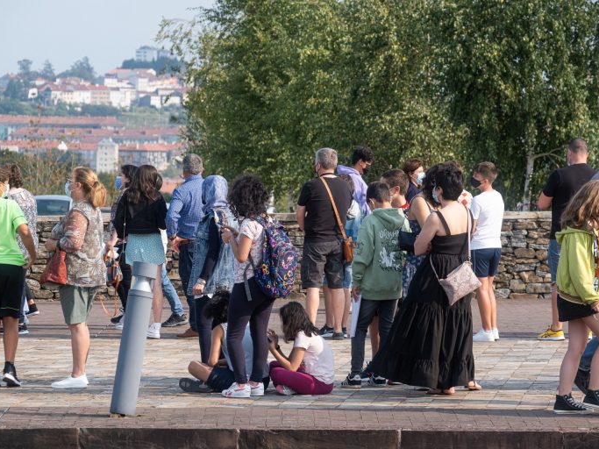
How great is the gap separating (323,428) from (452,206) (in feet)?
10.0

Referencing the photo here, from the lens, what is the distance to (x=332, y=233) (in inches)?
901

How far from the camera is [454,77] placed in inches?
2024

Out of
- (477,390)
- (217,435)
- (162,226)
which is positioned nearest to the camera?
(217,435)

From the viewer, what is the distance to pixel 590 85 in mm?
53027

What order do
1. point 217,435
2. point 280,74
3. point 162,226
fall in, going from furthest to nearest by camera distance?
point 280,74 → point 162,226 → point 217,435

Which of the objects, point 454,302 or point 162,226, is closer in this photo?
point 454,302

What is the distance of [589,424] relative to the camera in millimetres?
14703

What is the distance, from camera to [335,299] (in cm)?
2347

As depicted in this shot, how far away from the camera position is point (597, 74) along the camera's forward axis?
172 feet

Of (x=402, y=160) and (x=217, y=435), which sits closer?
(x=217, y=435)

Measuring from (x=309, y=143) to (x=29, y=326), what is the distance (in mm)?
47717

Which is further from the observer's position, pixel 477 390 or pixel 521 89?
pixel 521 89

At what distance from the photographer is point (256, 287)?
1691 centimetres

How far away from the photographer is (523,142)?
5268 cm

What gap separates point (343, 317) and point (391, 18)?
3623cm

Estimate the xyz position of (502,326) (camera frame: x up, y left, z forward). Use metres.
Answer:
(-1.18, -2.34, 26.48)

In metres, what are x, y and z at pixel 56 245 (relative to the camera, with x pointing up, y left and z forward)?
(-0.16, 1.90, 18.02)

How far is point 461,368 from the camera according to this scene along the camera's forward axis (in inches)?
658

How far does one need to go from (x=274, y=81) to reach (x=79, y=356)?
196ft

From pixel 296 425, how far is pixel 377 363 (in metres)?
2.61

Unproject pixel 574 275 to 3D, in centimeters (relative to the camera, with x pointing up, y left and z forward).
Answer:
(-34, -182, 1523)

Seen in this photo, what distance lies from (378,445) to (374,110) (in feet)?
157
